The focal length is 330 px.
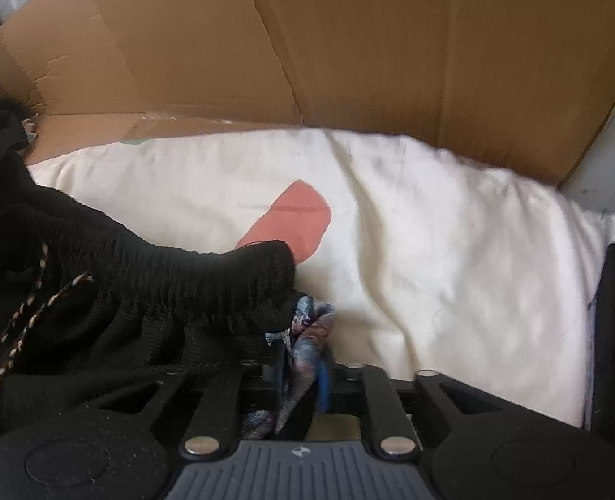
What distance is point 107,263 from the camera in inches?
6.00

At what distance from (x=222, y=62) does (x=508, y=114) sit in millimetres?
224

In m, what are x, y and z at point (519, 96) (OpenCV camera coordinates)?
(0.131, -0.098, 0.159)

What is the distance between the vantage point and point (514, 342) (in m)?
0.155

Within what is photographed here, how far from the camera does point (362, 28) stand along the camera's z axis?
168mm

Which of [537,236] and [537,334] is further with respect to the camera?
[537,236]

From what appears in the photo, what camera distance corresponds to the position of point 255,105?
278mm

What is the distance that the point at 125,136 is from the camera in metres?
0.333

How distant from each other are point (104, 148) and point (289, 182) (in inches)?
9.05

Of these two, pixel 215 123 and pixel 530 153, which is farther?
pixel 215 123

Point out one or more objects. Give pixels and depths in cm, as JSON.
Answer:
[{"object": "black garment", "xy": [96, 289], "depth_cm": 15.2}, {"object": "cream cloth", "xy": [441, 253], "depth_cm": 18.1}, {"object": "opened cardboard box", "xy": [351, 56], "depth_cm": 19.3}]

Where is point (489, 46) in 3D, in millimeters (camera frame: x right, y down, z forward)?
(102, -116, 140)

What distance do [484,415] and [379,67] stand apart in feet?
0.678

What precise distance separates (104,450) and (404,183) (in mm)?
205

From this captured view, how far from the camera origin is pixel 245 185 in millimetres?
236

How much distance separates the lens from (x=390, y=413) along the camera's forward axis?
0.066 meters

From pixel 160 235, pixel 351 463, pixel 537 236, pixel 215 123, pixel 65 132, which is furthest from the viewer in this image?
pixel 65 132

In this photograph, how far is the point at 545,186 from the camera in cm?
19.9
